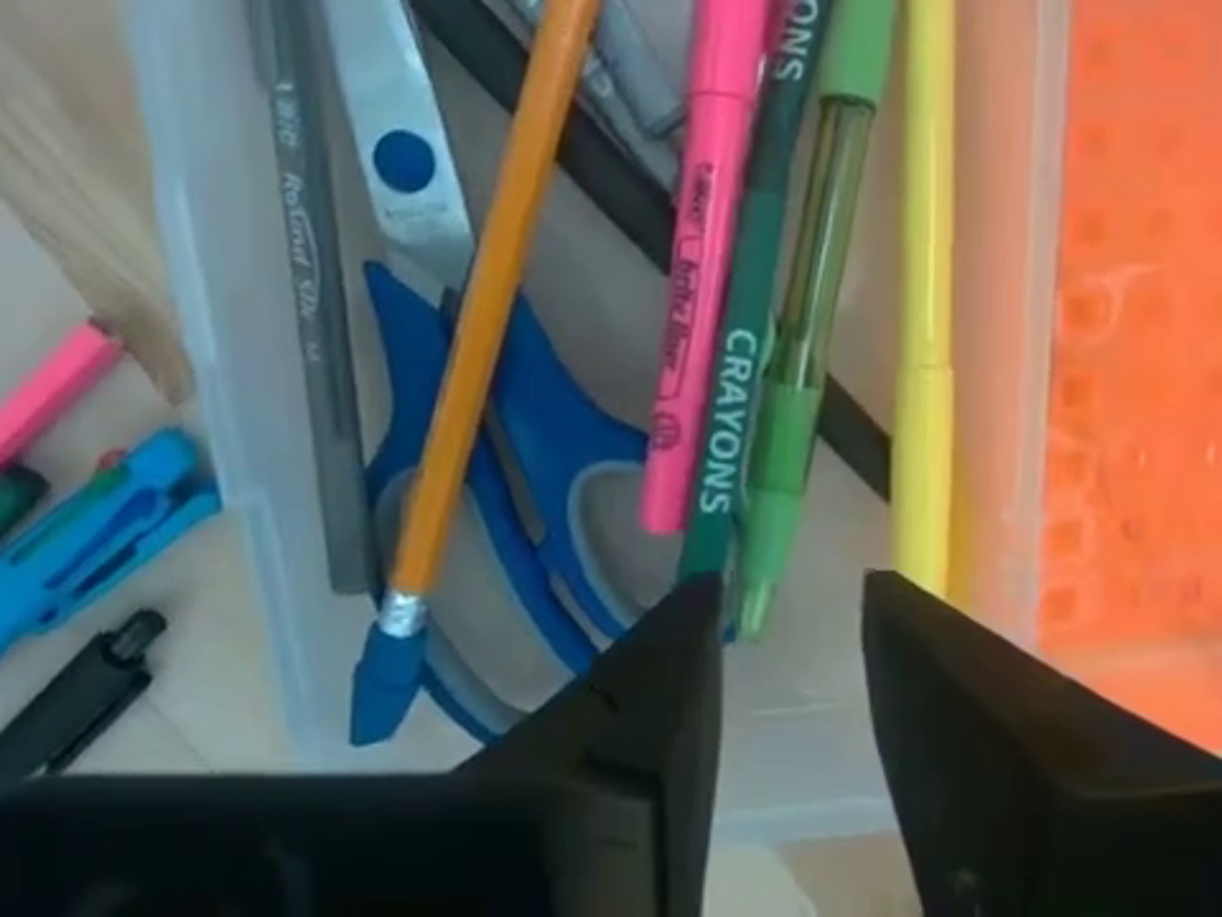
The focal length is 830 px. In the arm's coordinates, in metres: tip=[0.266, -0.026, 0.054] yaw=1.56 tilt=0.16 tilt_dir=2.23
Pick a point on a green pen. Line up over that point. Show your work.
Green pen: pixel (856, 52)
Where the gripper would land: (744, 506)
Offset right in the picture ≈ 0.020 m
Offset up in the picture ≈ 0.078 m
Picture right, in the arm's axes = (cos(yaw), sin(yaw)) = (cos(1.56), sin(1.56)) = (0.011, 1.000)
Picture up, in the arm's axes = (-sin(yaw), cos(yaw)) = (-1.000, 0.011)
Move = offset right * picture right + offset up * picture up = 0.020 * (0.011, 1.000) + 0.078 * (-1.000, 0.011) = (-0.078, 0.021) m
New position = tip + move = (0.266, -0.026) + (-0.078, 0.021) = (0.188, -0.005) m
Length of the move = sqrt((-0.078)^2 + 0.021^2) = 0.081 m
Lined up already (within 0.02 m)? 0.081 >= 0.02, so no
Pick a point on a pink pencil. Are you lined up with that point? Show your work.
Pink pencil: pixel (19, 419)
Where the gripper would land: (744, 506)
Offset right in the picture ≈ -0.129 m
Offset up in the picture ≈ 0.016 m
Picture right, in the arm's axes = (cos(yaw), sin(yaw)) = (cos(1.56), sin(1.56)) = (0.011, 1.000)
Picture up, in the arm's axes = (-sin(yaw), cos(yaw)) = (-1.000, 0.011)
Move = offset right * picture right + offset up * picture up = -0.129 * (0.011, 1.000) + 0.016 * (-1.000, 0.011) = (-0.017, -0.129) m
New position = tip + move = (0.266, -0.026) + (-0.017, -0.129) = (0.249, -0.155) m
Length of the move = sqrt((-0.017)^2 + (-0.129)^2) = 0.130 m
Lined up (within 0.02 m)? 0.130 >= 0.02, so no
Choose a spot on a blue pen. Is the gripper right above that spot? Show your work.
Blue pen: pixel (143, 500)
Where the gripper would land: (744, 506)
Offset right in the picture ≈ -0.108 m
Offset up in the picture ≈ 0.002 m
Picture right, in the arm's axes = (cos(yaw), sin(yaw)) = (cos(1.56), sin(1.56)) = (0.011, 1.000)
Picture up, in the arm's axes = (-sin(yaw), cos(yaw)) = (-1.000, 0.011)
Move = offset right * picture right + offset up * picture up = -0.108 * (0.011, 1.000) + 0.002 * (-1.000, 0.011) = (-0.003, -0.108) m
New position = tip + move = (0.266, -0.026) + (-0.003, -0.108) = (0.263, -0.134) m
Length of the move = sqrt((-0.003)^2 + (-0.108)^2) = 0.108 m
Lined up (within 0.02 m)? 0.108 >= 0.02, so no
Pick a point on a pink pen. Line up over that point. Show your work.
Pink pen: pixel (739, 54)
Where the gripper would land: (744, 506)
Offset right in the picture ≈ -0.001 m
Offset up in the picture ≈ 0.077 m
Picture right, in the arm's axes = (cos(yaw), sin(yaw)) = (cos(1.56), sin(1.56)) = (0.011, 1.000)
Picture up, in the arm's axes = (-sin(yaw), cos(yaw)) = (-1.000, 0.011)
Move = offset right * picture right + offset up * picture up = -0.001 * (0.011, 1.000) + 0.077 * (-1.000, 0.011) = (-0.077, 0.000) m
New position = tip + move = (0.266, -0.026) + (-0.077, 0.000) = (0.189, -0.026) m
Length of the move = sqrt((-0.077)^2 + 0.000^2) = 0.077 m
Lined up already (within 0.02 m)? 0.077 >= 0.02, so no
